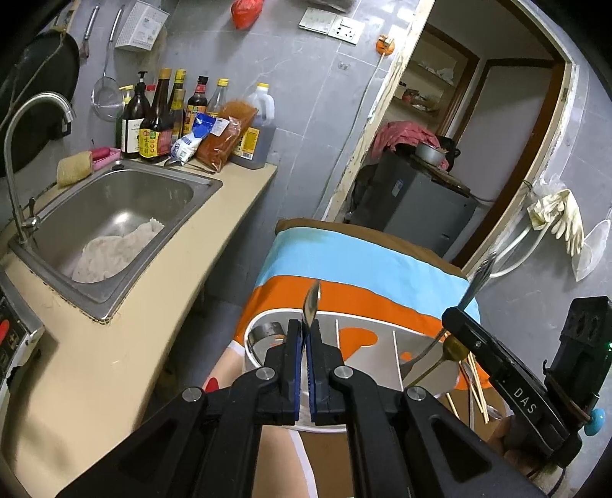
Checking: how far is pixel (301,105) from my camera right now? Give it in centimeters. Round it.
About 58 centimeters from the camera.

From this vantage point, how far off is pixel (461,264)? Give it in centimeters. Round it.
Roughly 96 centimeters.

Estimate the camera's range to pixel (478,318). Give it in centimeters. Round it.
Pixel (478,318) sits about 46 centimeters away.

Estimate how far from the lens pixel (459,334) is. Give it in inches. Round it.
Close to 6 inches.

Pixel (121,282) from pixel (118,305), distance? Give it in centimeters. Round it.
roughly 4 centimeters

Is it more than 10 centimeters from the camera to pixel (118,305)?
yes

